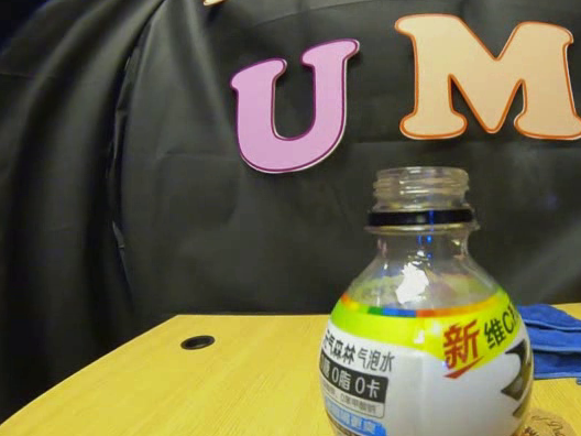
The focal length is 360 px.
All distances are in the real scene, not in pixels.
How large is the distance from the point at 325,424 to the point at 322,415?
16mm

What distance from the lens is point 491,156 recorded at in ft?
1.659

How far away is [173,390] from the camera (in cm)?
33.4

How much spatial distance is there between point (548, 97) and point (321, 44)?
43.5 centimetres

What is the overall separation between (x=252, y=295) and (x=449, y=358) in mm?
623

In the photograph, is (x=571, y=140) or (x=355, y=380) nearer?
(x=355, y=380)

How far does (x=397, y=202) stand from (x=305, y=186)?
54.0 centimetres

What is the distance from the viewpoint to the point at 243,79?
0.679m

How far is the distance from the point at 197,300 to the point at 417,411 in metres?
0.692

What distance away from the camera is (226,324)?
1.904 ft

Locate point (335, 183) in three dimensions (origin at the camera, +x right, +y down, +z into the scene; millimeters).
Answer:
(74, -67, 604)

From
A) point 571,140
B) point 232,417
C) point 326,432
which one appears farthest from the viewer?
point 571,140

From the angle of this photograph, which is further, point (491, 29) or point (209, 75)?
point (209, 75)

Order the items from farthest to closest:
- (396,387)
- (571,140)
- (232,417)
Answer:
(571,140) → (232,417) → (396,387)

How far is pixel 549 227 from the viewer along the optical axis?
46.9 centimetres

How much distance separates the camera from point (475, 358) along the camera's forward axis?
6.2 centimetres

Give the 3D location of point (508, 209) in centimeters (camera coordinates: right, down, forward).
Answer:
(34.9, -2.7, 49.5)

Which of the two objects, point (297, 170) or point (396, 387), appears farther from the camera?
point (297, 170)

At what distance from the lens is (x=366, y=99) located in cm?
58.5

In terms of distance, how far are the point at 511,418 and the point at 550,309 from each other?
0.403m

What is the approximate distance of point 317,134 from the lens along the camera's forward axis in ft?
2.024

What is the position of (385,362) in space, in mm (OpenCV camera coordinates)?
(19, 35, 67)

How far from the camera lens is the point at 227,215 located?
0.677 meters
